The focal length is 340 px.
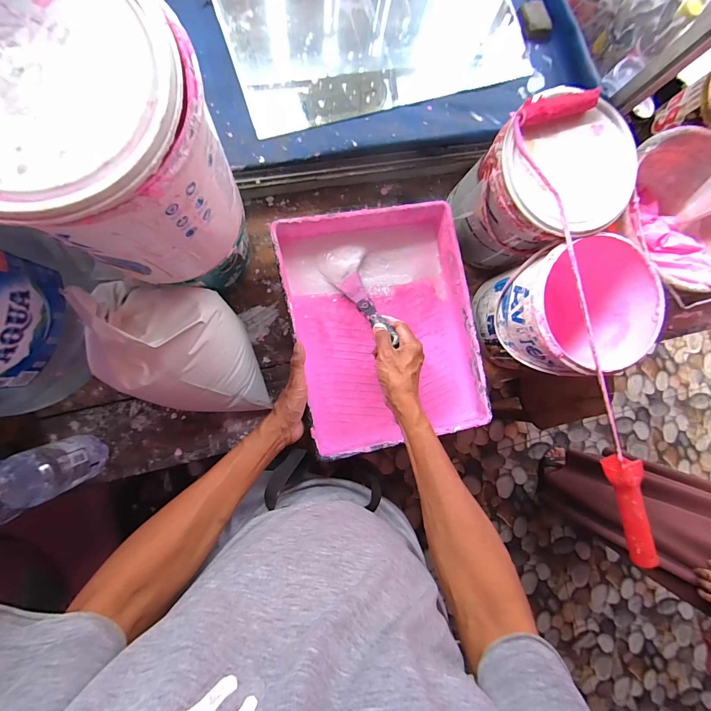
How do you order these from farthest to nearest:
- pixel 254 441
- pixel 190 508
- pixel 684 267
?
1. pixel 684 267
2. pixel 254 441
3. pixel 190 508

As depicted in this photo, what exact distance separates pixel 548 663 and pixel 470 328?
0.393 m

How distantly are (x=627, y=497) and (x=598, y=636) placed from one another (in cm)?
162.2

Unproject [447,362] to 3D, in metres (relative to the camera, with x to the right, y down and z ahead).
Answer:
(0.151, 0.011, 0.559)

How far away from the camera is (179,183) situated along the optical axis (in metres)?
0.241

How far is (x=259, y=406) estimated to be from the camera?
0.544m

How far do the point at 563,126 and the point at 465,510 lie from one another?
47.8 centimetres

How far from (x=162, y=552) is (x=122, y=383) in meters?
0.222

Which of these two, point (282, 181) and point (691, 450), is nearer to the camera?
point (282, 181)

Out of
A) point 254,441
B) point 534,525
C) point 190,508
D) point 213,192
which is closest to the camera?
point 213,192

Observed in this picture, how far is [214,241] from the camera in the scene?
1.179 ft

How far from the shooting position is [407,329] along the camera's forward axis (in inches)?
18.42

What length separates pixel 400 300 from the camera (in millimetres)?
564

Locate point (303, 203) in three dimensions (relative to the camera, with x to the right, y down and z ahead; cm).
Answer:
(-8.9, -26.2, 58.7)

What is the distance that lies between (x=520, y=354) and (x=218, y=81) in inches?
25.13

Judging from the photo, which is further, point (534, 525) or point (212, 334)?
point (534, 525)

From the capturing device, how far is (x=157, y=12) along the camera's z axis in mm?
213

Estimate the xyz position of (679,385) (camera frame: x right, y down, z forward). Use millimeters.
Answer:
(1479, 135, 1556)

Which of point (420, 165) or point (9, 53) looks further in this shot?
point (420, 165)

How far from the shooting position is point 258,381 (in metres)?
0.540

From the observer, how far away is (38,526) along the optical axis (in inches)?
30.63

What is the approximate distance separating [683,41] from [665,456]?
5.557ft

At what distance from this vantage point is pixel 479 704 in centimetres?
23.1
